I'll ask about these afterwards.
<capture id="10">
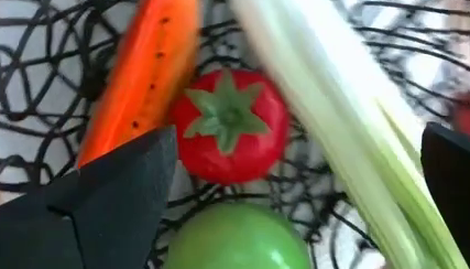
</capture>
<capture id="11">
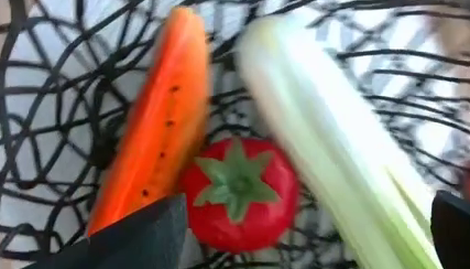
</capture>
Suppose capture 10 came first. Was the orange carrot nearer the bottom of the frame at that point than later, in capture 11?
no
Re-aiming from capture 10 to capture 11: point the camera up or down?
up
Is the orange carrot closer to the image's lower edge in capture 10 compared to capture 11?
no
